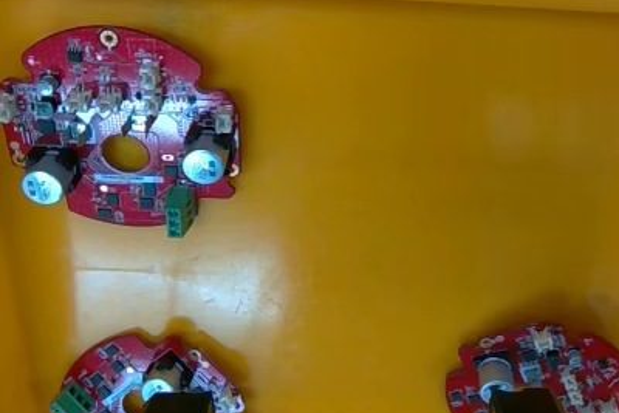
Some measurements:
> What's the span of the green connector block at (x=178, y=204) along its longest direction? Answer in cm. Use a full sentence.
The physical length of the green connector block at (x=178, y=204) comes to roughly 2.0 cm.
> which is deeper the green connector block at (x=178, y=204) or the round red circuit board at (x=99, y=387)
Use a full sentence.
Between the green connector block at (x=178, y=204) and the round red circuit board at (x=99, y=387), the object deeper in the scene is the round red circuit board.
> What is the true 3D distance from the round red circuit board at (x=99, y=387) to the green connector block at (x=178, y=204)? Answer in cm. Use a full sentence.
The 3D distance between the round red circuit board at (x=99, y=387) and the green connector block at (x=178, y=204) comes to 11.8 cm.
